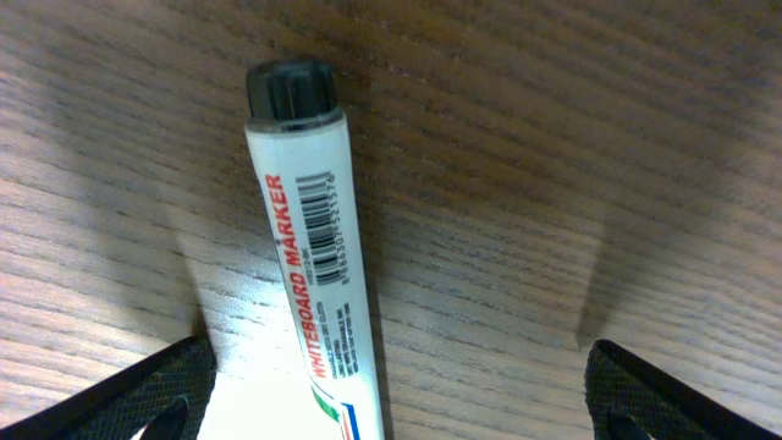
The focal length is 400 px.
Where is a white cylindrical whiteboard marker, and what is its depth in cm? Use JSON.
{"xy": [297, 124], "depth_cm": 5.9}
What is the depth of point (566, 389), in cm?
10.9
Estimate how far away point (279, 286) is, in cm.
8.9
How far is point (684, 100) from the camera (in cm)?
7.4
